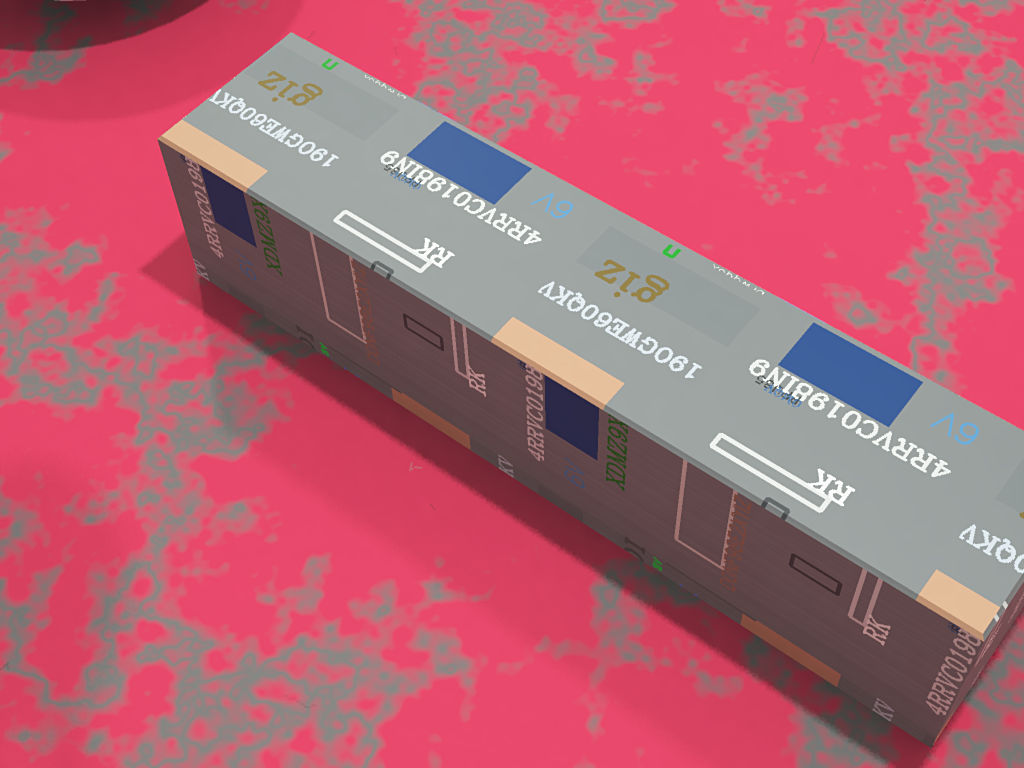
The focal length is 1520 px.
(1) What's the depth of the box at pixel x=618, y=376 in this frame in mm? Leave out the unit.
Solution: 289
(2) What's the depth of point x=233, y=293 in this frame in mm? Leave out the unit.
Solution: 362
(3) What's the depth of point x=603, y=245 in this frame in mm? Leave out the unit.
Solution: 309
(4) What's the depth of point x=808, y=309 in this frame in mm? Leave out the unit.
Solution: 358
